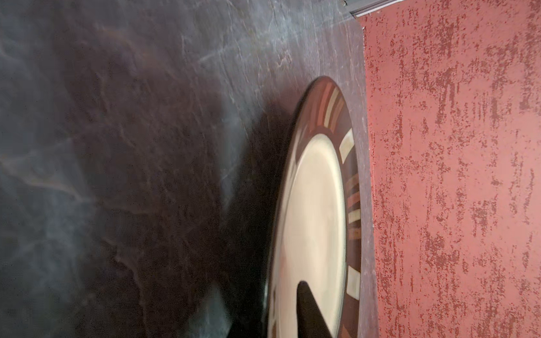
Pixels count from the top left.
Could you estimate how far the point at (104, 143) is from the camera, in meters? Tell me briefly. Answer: The distance between the lens and the point at (104, 143) is 0.070 meters.
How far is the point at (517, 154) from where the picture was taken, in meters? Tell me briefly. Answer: The distance from the camera to the point at (517, 154) is 0.311 meters.
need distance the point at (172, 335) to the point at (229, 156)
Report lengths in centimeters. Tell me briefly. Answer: The point at (172, 335) and the point at (229, 156) are 7.4 centimeters apart.
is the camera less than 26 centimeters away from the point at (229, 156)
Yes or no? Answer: yes
